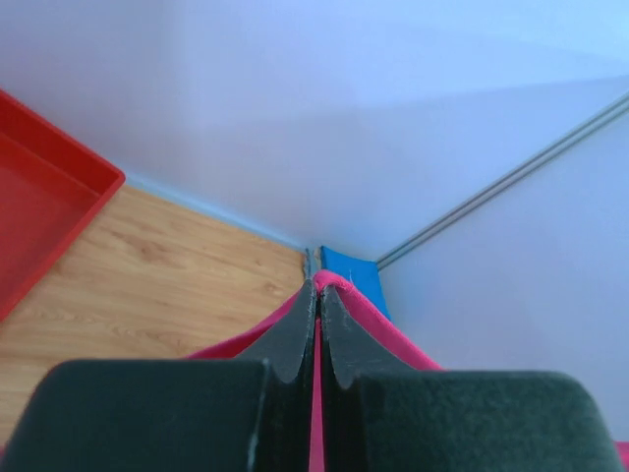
Input: Find the distance between the surface at column 563, row 319 and the camera. Report lengths in centimetres. Digits only.
Output: 85.2
Input: Tell me which of the surface at column 167, row 227 and the surface at column 4, row 313 sits nearer to the lens.
Output: surface at column 4, row 313
Input: What's the length of the vector from the surface at column 225, row 332 to the surface at column 563, row 319, in centimetres? Digits only.
Output: 74.5
Input: Is the surface at column 429, row 19 more distant from the camera than 100cm? (Y/N)
Output: N
Input: Report the depth value at the surface at column 225, row 332. Report lengths in centimetres. Digits only.
Output: 79.5
Input: Guess how far the surface at column 487, row 170 is from the lens. Report lengths in centimetres. Digits only.
Output: 100.5
